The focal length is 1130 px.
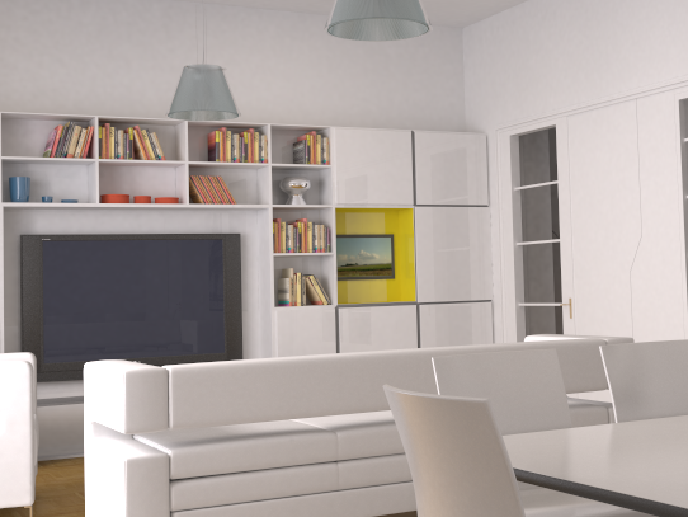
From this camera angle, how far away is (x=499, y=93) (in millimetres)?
9668

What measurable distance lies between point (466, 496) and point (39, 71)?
710cm

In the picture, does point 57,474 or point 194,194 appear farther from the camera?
point 194,194

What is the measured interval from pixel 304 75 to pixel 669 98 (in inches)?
130

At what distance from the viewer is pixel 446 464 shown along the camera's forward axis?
243 cm

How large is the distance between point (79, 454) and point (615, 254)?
416 centimetres

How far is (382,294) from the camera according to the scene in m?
9.72

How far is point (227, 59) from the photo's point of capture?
9.33 metres

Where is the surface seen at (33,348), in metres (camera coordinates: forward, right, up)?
(8.50, -2.24, -0.65)

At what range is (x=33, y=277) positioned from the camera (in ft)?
27.9

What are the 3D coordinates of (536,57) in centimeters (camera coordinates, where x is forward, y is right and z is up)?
(913, 158, 165)

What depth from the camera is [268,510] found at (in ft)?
16.2

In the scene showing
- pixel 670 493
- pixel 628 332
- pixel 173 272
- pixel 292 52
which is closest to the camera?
pixel 670 493

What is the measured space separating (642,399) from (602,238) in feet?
15.2

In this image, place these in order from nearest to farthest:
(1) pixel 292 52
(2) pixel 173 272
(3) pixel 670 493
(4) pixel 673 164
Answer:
1. (3) pixel 670 493
2. (4) pixel 673 164
3. (2) pixel 173 272
4. (1) pixel 292 52

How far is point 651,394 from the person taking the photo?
389 centimetres

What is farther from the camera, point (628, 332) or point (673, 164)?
point (628, 332)

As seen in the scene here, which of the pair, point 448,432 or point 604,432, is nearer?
point 448,432

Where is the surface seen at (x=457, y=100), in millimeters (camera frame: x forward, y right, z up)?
(10191, 1036, 1438)

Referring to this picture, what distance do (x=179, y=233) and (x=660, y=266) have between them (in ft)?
12.3

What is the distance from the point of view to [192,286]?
354 inches

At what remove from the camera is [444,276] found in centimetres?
963

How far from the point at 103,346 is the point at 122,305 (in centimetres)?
33
